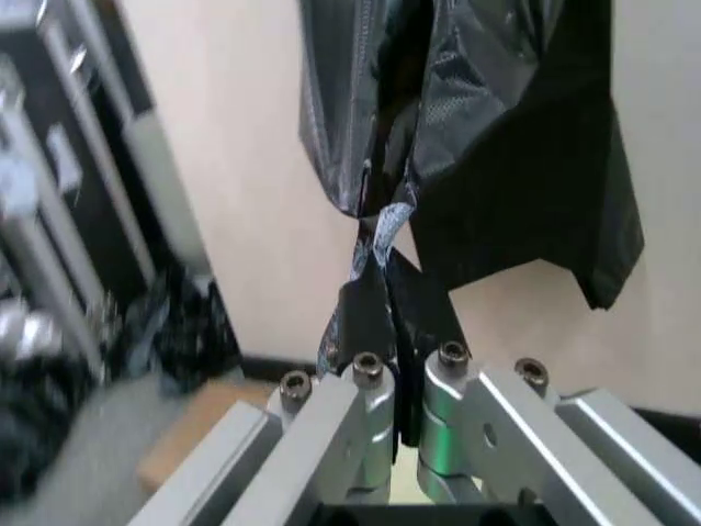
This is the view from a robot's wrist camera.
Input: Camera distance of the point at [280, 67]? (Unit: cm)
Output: 51 centimetres.
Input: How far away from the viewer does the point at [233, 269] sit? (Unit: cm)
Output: 73 centimetres.
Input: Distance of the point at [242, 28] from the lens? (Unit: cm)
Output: 52 centimetres.
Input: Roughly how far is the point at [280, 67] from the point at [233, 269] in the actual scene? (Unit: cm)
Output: 34 centimetres.
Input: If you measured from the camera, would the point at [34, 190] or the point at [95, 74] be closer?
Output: The point at [34, 190].
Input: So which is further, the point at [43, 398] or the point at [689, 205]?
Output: The point at [43, 398].
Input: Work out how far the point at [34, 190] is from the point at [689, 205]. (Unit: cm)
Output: 124 centimetres.
